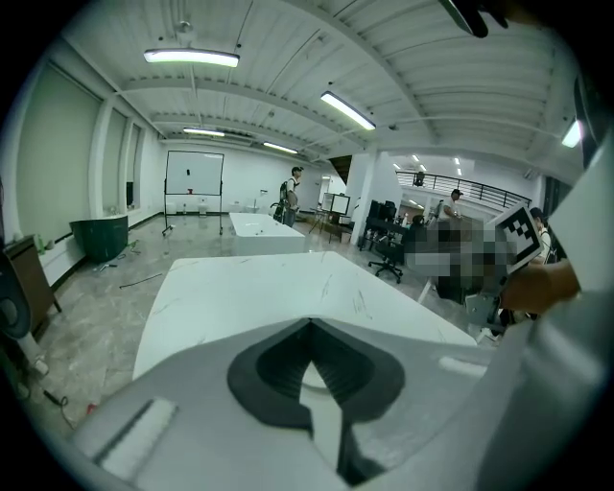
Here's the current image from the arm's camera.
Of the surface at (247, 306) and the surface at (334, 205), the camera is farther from the surface at (334, 205).
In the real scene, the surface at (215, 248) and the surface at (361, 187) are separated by thirteen feet, point to point.
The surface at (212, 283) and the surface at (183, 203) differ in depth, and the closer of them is the surface at (212, 283).
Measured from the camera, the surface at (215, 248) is seven feet away.
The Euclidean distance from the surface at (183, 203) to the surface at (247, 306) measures nineteen feet.
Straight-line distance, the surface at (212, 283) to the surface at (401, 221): twelve feet.
